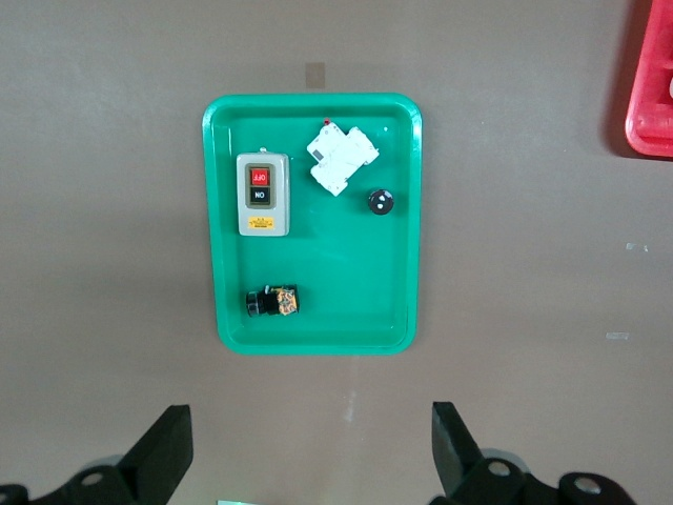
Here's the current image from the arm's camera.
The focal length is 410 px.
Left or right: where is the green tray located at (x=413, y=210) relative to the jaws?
right
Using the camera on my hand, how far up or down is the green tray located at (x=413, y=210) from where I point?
up by 8.9 centimetres
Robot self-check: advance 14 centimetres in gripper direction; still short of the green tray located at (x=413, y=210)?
yes
